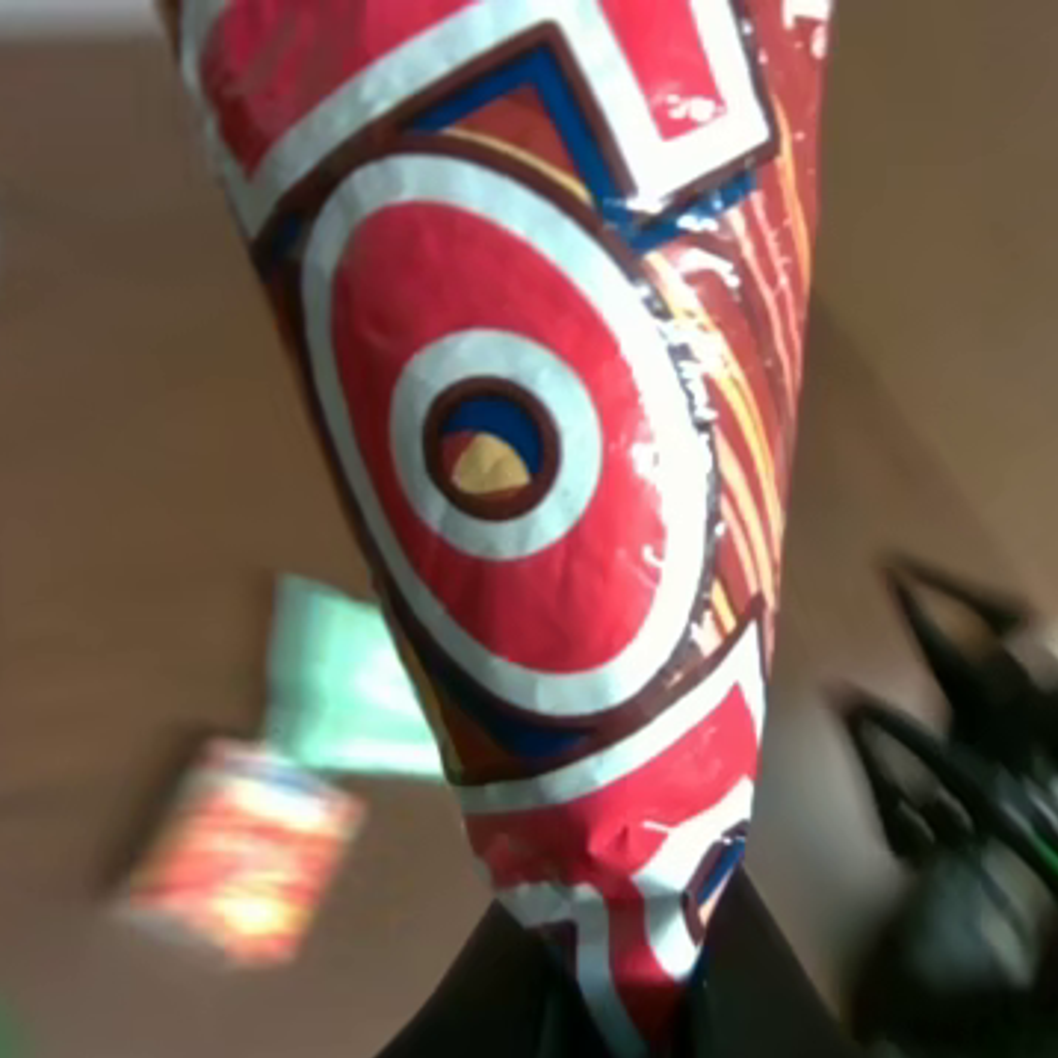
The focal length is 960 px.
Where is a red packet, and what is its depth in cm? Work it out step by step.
Pixel: (231, 876)
Edges: (171, 818), (320, 898)
Size in the image = sqrt((320 - 171)^2 + (898 - 818)^2) = 169 px
True size: about 7.0 cm
Depth = focal length * true size / size in the image = 960 * 7.0 / 169 = 39.8 cm
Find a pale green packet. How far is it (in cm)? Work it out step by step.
Pixel: (350, 728)
Edges: (353, 772), (360, 604)
Size in the image = sqrt((360 - 353)^2 + (772 - 604)^2) = 168 px
True size: about 7.8 cm
Depth = focal length * true size / size in the image = 960 * 7.8 / 168 = 44.6 cm
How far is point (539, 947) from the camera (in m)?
0.07
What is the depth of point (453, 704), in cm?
6.4
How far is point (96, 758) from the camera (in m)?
0.38
